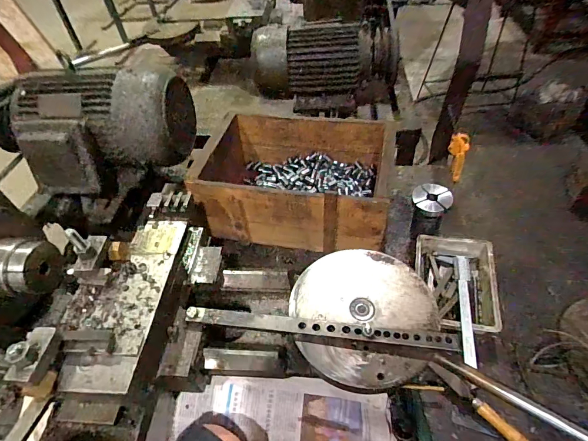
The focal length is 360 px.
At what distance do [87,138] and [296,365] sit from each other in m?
0.554

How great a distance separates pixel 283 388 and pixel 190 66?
1194mm

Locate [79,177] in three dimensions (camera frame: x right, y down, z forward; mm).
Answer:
(-391, -78, 653)

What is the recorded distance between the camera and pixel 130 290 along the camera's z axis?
1.471ft

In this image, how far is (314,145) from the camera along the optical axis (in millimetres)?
792

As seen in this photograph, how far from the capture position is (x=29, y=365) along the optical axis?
13.77 inches

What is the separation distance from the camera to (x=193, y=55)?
1298 millimetres

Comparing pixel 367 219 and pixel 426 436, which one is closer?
pixel 426 436

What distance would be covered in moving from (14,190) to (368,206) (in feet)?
2.259

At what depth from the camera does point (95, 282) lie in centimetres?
44.2

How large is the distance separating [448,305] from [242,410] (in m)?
0.355

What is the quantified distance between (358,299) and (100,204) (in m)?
0.554

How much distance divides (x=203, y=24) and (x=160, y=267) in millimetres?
1091

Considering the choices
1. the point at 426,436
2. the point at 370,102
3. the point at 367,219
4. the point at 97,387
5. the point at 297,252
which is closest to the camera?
the point at 97,387

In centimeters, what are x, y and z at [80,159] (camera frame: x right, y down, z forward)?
(-37.8, -10.9, 63.3)

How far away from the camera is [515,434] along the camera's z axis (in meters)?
0.462

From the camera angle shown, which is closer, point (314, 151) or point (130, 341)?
point (130, 341)

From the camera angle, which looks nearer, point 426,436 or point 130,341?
point 130,341

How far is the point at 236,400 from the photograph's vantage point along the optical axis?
1.669 feet

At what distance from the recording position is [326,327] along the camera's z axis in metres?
0.440

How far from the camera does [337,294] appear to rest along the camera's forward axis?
1.581ft

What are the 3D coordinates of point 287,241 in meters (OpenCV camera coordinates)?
(-0.012, 0.043, 0.711)

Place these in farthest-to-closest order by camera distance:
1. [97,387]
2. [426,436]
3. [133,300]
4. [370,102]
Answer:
[370,102] → [426,436] → [133,300] → [97,387]
